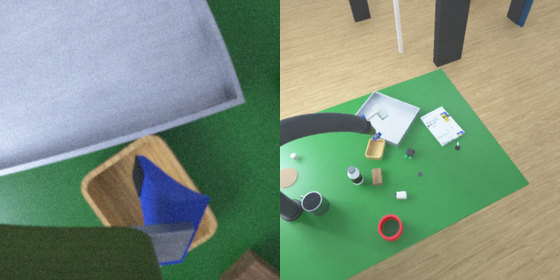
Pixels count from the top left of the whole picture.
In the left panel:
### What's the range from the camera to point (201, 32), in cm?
Around 21.1 cm.

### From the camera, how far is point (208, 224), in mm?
Around 216 mm.

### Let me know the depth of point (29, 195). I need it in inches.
Around 9.4 in.

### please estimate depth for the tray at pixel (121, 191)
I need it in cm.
Around 23.0 cm.

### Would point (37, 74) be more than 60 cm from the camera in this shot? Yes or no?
No.

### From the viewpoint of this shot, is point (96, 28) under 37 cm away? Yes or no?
Yes.

